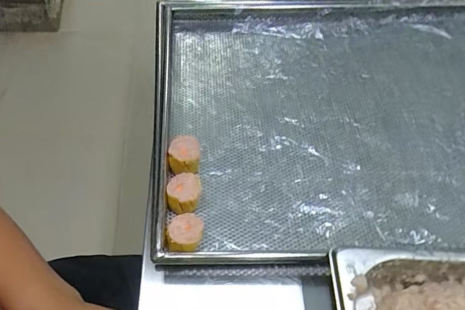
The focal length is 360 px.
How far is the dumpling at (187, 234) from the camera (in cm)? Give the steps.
Opposite edges: (184, 213), (184, 252)
Real size ≈ 4.1 cm
Size in pixels = 252 - 213 = 39 px
Depth = focal length · real size / size in pixels = 360 · 4.1 / 39 = 37.8 cm
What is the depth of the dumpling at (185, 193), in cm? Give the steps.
Opposite edges: (183, 172), (183, 213)
Real size ≈ 4.5 cm
Size in pixels = 213 - 172 = 41 px
Depth = focal length · real size / size in pixels = 360 · 4.5 / 41 = 39.5 cm
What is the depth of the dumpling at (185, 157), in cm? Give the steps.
Opposite edges: (183, 134), (183, 173)
Real size ≈ 4.5 cm
Size in pixels = 173 - 134 = 39 px
Depth = focal length · real size / size in pixels = 360 · 4.5 / 39 = 41.5 cm
